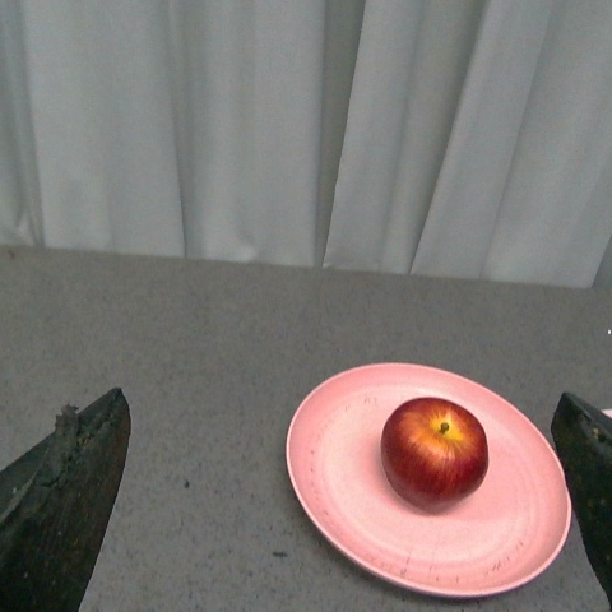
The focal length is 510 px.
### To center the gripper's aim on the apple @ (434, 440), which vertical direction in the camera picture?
Down.

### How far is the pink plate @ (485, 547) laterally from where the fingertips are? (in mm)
135 millimeters right.

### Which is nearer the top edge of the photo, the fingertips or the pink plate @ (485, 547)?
The fingertips.

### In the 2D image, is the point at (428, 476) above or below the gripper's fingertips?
Below.

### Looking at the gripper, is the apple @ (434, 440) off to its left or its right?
Right.

